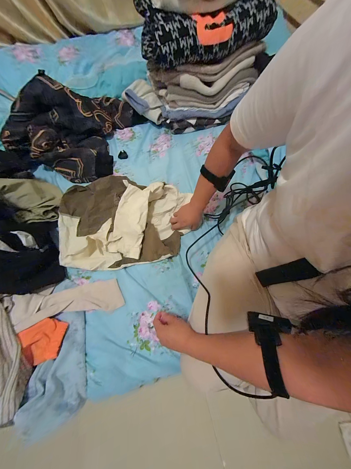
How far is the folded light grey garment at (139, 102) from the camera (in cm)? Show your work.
Edge pixels: (127, 86), (162, 120)
Real span: about 22.1 cm
Span in pixels = sqrt((162 - 127)^2 + (120 - 86)^2) = 49 px
Focal length: about 160 px
Depth = focal length * real span / span in pixels = 160 * 22.1 / 49 = 72.2 cm
